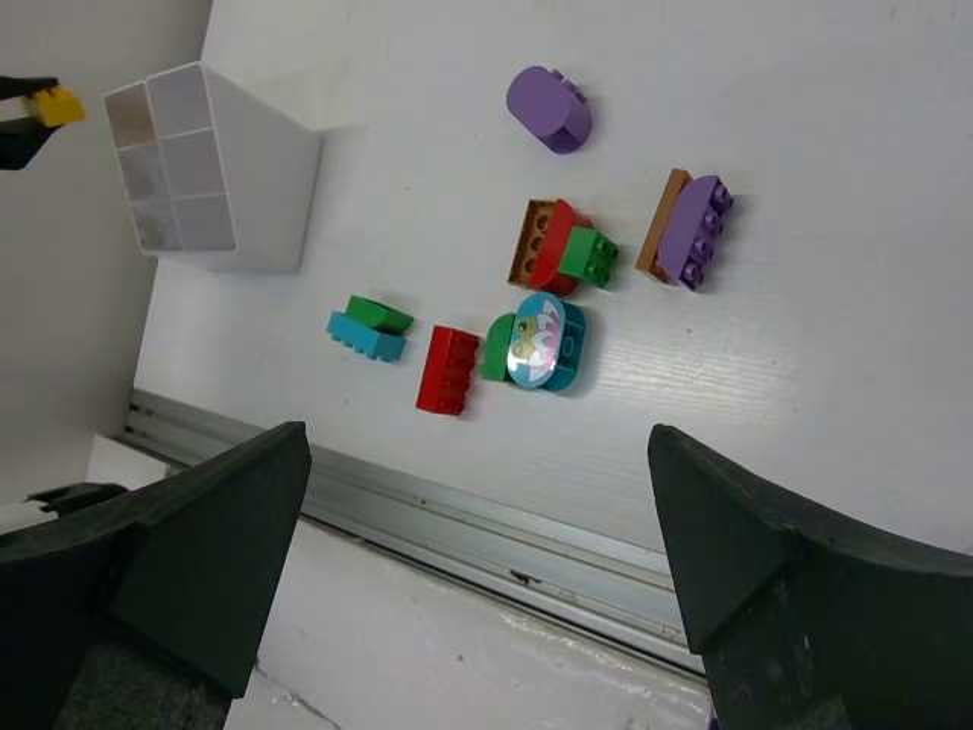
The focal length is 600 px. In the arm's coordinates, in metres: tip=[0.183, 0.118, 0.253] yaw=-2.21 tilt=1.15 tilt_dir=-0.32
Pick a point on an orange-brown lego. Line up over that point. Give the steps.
Orange-brown lego: at (680, 178)
Spot straight below the gripper: (732, 457)
Error right in the image ≈ -0.011 m
Error up in the image ≈ 0.160 m
Image right, in the arm's axes = (cos(yaw), sin(yaw)) = (cos(-2.21), sin(-2.21)) = (-0.597, -0.803)
Image up, in the arm's axes = (-sin(yaw), cos(yaw)) = (0.803, -0.597)
Move = error right × image right + error up × image up = -0.011 × (-0.597, -0.803) + 0.160 × (0.803, -0.597) = (0.135, -0.087) m
Goal = tip + move = (0.183, 0.118) + (0.135, -0.087) = (0.318, 0.031) m
Distance to move = √(0.135² + (-0.087)²) = 0.161 m
Already lined up (within 0.02 m)? 0.161 ≥ 0.02, so no
